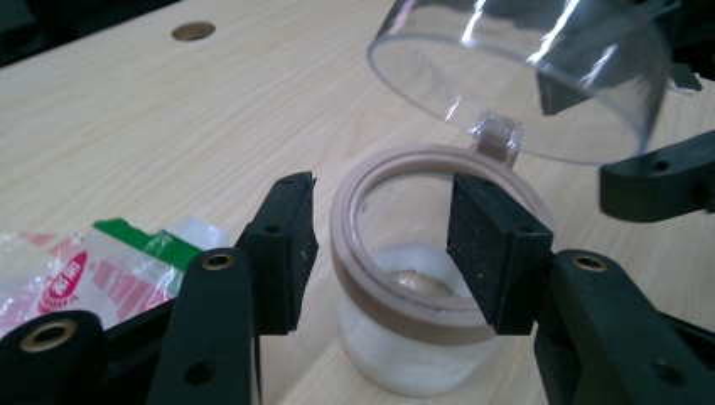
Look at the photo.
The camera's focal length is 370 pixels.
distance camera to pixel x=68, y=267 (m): 0.17
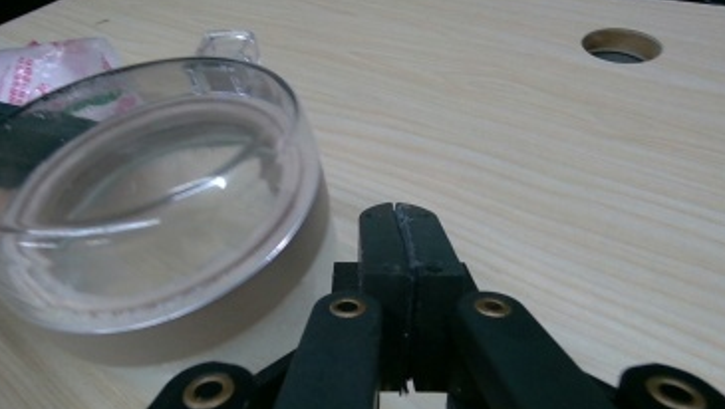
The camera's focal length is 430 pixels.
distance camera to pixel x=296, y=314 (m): 0.18
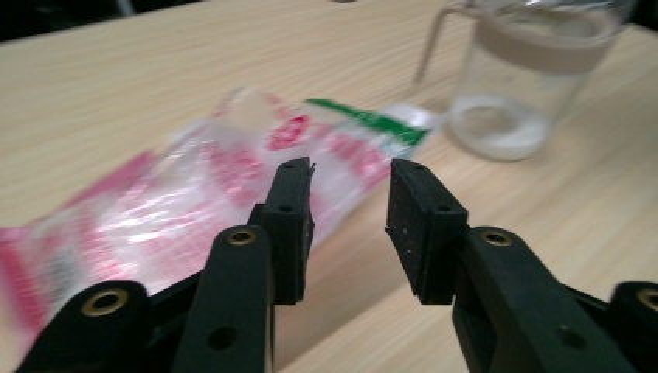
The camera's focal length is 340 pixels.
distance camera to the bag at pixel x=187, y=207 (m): 0.18
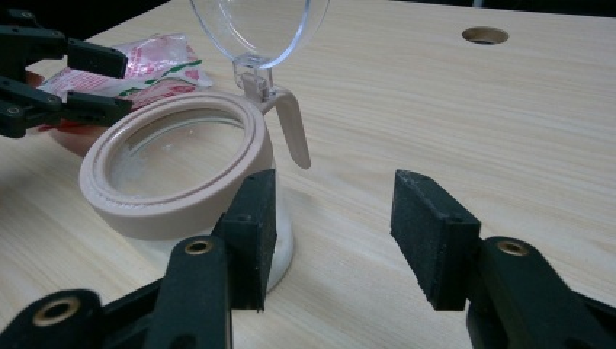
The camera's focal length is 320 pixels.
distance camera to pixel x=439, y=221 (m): 0.07
